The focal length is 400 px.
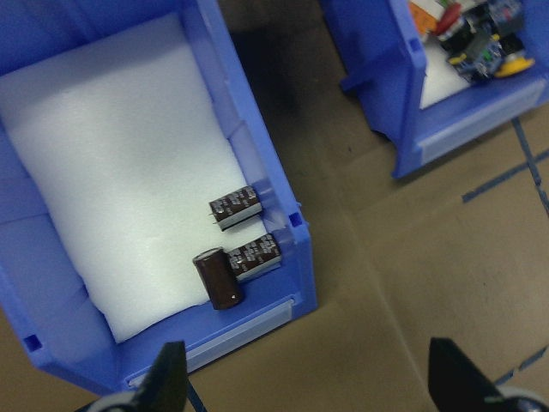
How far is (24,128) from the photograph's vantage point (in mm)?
346

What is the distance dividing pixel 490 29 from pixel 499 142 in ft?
0.450

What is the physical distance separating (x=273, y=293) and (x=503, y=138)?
33.5 cm

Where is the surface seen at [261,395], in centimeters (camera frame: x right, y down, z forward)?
(-1.8, 20.7, 43.3)

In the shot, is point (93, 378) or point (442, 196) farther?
point (442, 196)

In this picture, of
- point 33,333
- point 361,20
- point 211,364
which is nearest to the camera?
point 33,333

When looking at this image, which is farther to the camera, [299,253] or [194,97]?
[194,97]

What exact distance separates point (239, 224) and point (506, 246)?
333 millimetres

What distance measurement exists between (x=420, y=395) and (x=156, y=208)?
378 millimetres

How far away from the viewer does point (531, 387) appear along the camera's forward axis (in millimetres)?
510

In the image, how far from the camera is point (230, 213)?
0.365 meters

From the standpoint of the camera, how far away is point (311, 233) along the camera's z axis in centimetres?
43.2

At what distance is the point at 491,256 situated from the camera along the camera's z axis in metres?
0.483

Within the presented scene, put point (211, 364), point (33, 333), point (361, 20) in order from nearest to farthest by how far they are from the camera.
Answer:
point (33, 333) → point (361, 20) → point (211, 364)

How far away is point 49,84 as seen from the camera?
34.8 centimetres

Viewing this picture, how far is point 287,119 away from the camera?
16.44 inches

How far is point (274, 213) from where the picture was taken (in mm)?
319

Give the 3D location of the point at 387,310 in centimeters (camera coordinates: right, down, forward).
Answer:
(12.6, 12.1, 45.8)

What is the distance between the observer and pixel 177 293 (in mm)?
384

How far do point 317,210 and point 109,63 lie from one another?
0.248m

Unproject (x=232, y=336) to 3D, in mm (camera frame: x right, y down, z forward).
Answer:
(-40, 115, 349)

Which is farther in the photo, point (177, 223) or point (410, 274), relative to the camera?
point (410, 274)

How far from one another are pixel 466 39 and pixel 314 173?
20.5cm
